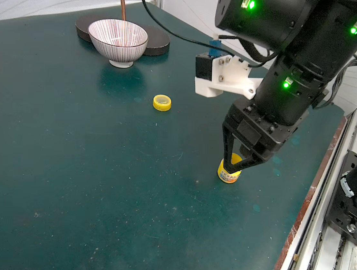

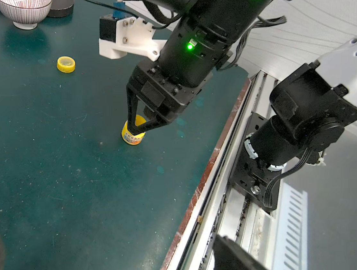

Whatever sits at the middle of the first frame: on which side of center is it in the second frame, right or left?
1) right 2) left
2
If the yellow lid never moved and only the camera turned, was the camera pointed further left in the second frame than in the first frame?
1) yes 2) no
2
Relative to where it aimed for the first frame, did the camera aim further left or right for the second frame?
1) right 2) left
1
